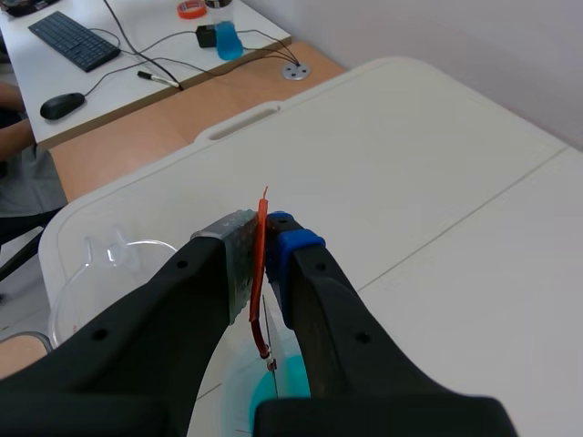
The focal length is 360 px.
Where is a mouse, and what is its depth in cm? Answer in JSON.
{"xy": [61, 105], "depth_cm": 83.6}
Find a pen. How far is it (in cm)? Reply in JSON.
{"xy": [142, 75], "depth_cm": 90.9}
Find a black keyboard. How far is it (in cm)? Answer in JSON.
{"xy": [86, 49], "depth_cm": 99.2}
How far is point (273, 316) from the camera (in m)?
0.306
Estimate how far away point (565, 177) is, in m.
0.370
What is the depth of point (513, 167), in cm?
38.3
